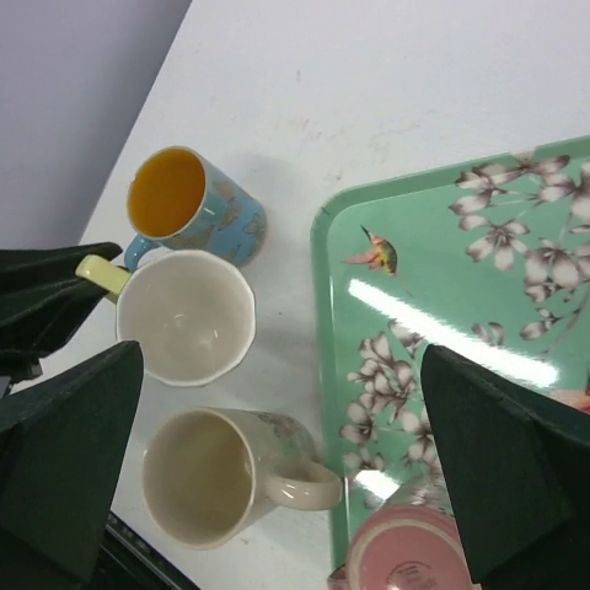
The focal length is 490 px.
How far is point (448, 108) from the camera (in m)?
0.446
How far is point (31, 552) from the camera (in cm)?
8.4
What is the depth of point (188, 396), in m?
0.498
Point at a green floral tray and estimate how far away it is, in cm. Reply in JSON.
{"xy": [535, 261], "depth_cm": 39.0}
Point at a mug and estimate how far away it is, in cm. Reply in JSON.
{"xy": [221, 467], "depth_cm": 39.8}
